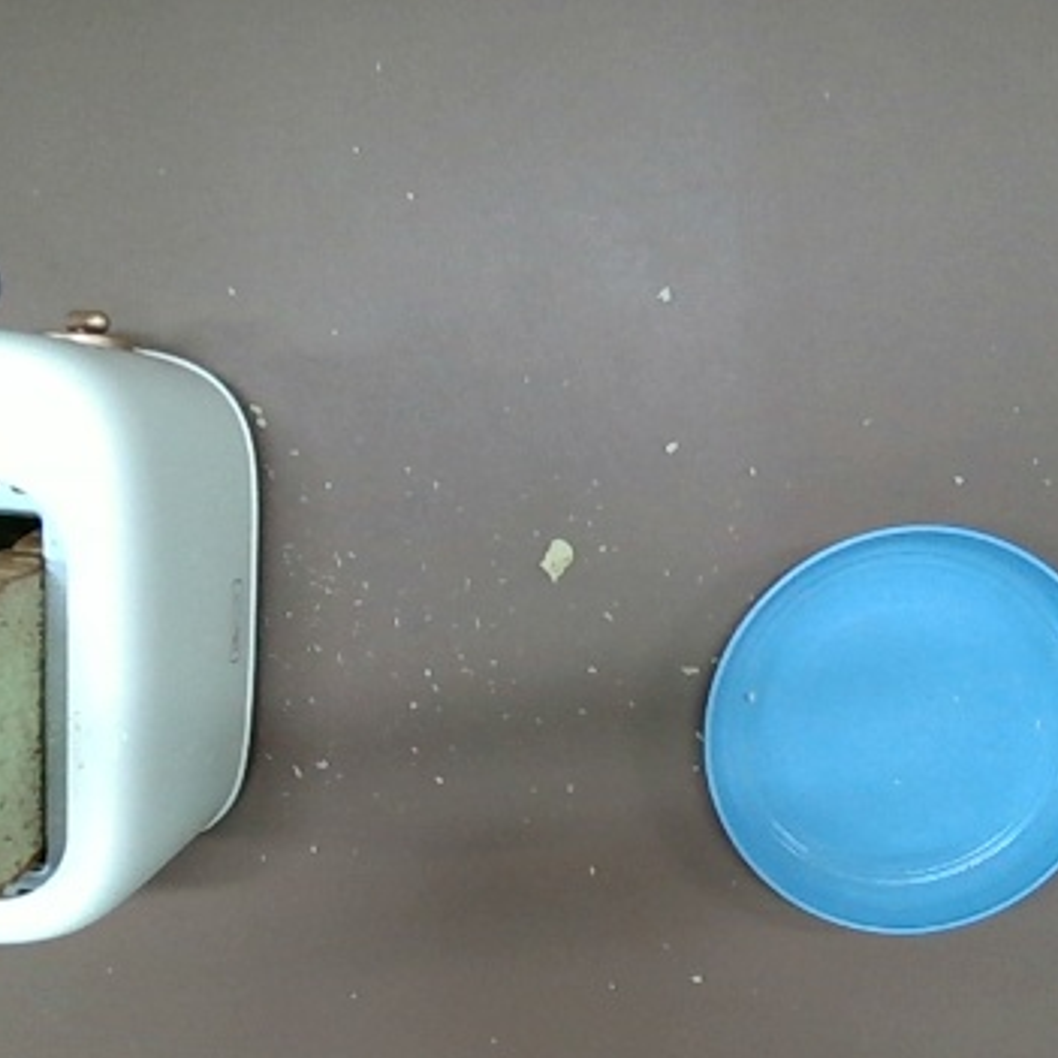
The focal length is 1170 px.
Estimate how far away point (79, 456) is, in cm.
39.2
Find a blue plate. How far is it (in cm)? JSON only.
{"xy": [914, 727], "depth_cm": 56.9}
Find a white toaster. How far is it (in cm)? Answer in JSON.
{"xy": [158, 559], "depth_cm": 42.1}
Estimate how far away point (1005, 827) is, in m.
0.58
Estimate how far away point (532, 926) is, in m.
0.59
